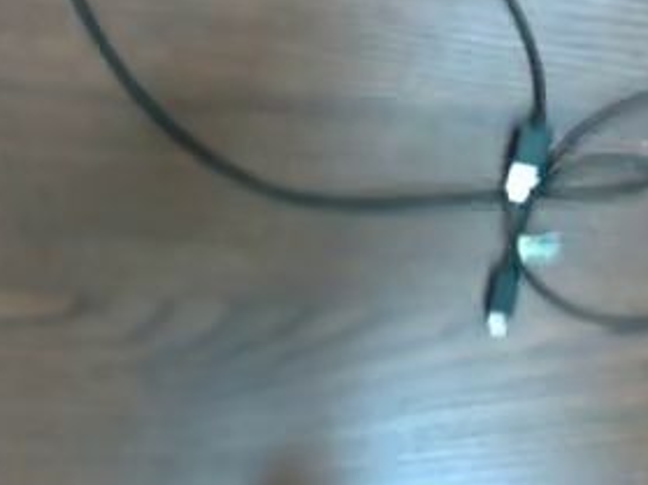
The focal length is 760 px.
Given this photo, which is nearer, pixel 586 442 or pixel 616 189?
pixel 616 189

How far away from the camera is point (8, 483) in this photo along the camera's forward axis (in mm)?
365

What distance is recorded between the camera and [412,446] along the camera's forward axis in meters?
0.351

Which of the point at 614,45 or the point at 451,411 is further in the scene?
the point at 451,411

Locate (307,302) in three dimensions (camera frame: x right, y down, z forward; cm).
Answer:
(-0.6, 2.7, 33.7)

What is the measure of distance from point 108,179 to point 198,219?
4.0cm

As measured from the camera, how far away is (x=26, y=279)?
1.118ft

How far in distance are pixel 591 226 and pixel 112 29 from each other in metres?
0.215

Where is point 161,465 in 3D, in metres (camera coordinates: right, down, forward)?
(-0.076, 0.106, 0.359)

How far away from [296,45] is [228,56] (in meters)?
0.028

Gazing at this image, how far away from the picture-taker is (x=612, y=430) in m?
0.344

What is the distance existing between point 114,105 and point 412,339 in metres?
0.160

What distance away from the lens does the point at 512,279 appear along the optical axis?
12.82 inches

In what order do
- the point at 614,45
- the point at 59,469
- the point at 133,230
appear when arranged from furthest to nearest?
the point at 59,469, the point at 133,230, the point at 614,45

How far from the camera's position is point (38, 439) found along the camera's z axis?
0.359 m

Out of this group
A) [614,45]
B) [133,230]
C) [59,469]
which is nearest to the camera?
[614,45]

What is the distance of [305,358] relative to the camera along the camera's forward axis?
34.3 centimetres

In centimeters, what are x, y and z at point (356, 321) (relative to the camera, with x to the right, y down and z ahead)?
(1.5, 3.6, 33.8)

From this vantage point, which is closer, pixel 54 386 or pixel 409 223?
pixel 409 223

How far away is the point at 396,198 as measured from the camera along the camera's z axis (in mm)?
324

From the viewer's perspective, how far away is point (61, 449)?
1.180 ft

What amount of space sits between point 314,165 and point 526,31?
103mm

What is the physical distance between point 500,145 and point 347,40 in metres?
0.076
